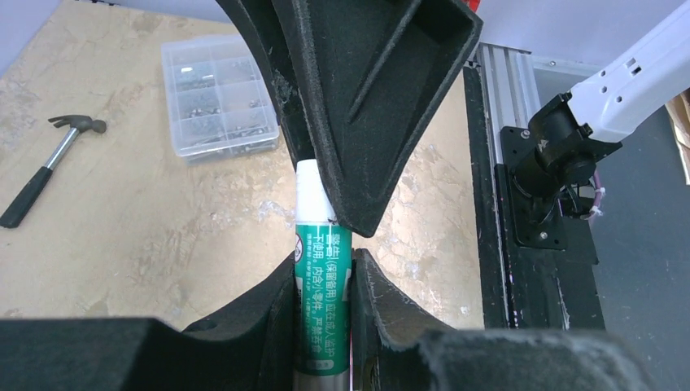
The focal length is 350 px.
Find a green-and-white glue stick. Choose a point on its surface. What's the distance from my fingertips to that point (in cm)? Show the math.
Where the fingertips would meet: pixel (331, 256), depth ≈ 14.8 cm
Green-and-white glue stick: pixel (324, 239), depth ≈ 11.1 cm
Ahead = object depth - fingertip depth = 11.1 - 14.8 = -3.7 cm
Right of the fingertips ≈ 0.0 cm
Down from the fingertips ≈ -1.1 cm
Distance = √(ahead² + right² + down²) = √((-3.7)² + 0.0² + (-1.1)²) = 3.9 cm
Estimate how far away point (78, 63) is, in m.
0.534
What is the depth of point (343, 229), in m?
0.114
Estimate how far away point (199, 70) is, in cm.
49.9
